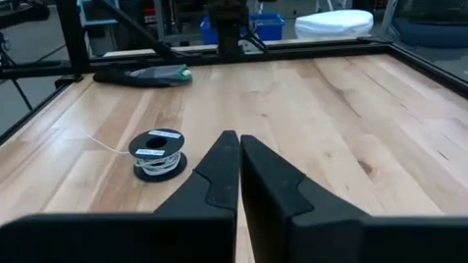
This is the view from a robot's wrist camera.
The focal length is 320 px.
the spool at (x=156, y=144) how wide
(1) 2.4 centimetres (2) 5.1 centimetres
(2)
What's the distance to the spool at (x=156, y=144) from the camera position?
(1) 39.5 centimetres (2) 10.6 centimetres (3) 20.5 centimetres (4) 76.2 centimetres
(1)
